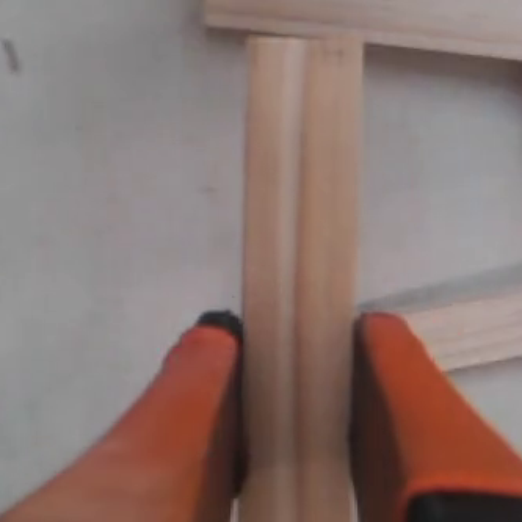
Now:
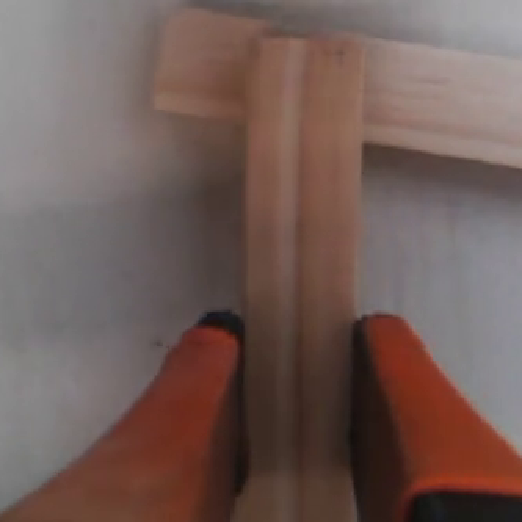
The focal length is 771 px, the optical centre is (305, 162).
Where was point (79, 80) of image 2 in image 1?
[148, 10]
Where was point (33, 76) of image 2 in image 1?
[116, 8]
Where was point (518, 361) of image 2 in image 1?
[455, 187]
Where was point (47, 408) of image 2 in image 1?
[141, 236]
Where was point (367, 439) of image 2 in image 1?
on the gripper
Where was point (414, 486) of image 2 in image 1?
on the gripper
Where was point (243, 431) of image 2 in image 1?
on the gripper
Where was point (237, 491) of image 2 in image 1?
on the gripper
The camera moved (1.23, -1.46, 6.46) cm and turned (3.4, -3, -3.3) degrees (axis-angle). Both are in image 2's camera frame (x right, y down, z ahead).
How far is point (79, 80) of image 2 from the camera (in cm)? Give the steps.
In image 1: (148, 10)
Lens distortion: small
With the camera's turn undone = (148, 10) rotated by (-3.4, 3, 3.3) degrees = (198, 51)
Disparity in x = 198 - 79 = 119 px
Pixels from centre = 198 - 305 = -107 px
Depth = (focal length * move right - pixels from centre * move ahead) / disparity = (771 * 1.23 - (-107) * 6.46) / 119 = (948.33 - (-691.22)) / 119 = 1639.55 / 119 = 13.8 cm
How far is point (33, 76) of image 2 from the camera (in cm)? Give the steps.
In image 1: (116, 8)
Lens distortion: small
With the camera's turn undone = (116, 8) rotated by (-3.4, 3, 3.3) degrees = (168, 47)
Disparity in x = 168 - 33 = 135 px
Pixels from centre = 168 - 305 = -137 px
Depth = (focal length * move right - pixels from centre * move ahead) / disparity = (771 * 1.23 - (-137) * 6.46) / 135 = (948.33 - (-885.02)) / 135 = 1833.35 / 135 = 13.6 cm
